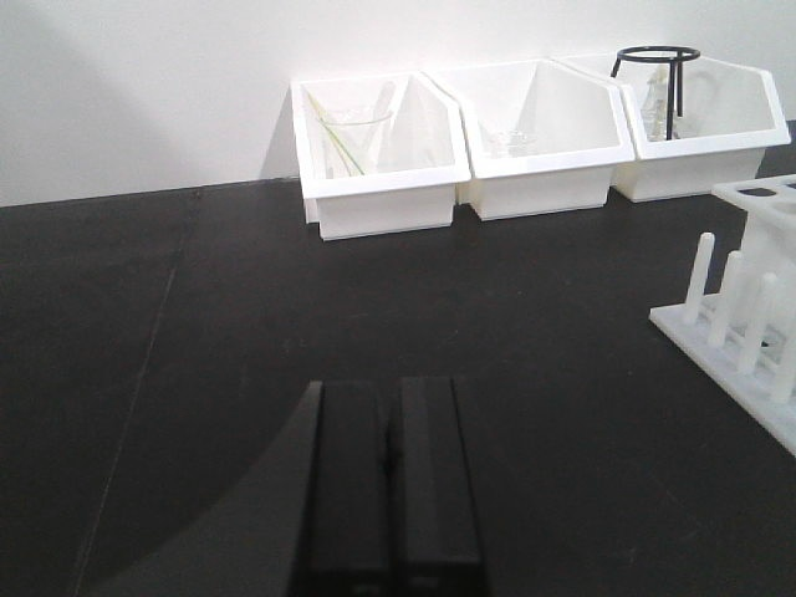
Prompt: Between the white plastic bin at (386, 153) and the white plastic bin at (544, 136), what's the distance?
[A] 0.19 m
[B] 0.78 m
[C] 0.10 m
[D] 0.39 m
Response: [A] 0.19 m

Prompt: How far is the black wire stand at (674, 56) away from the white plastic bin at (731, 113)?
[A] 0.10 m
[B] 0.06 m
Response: [A] 0.10 m

